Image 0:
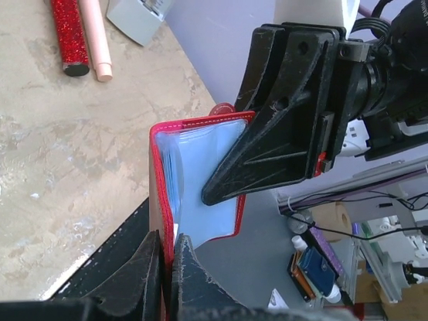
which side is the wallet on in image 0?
right
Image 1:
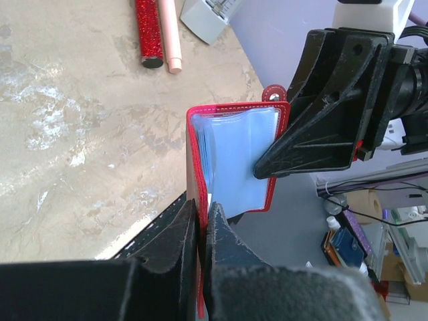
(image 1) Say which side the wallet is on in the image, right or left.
right
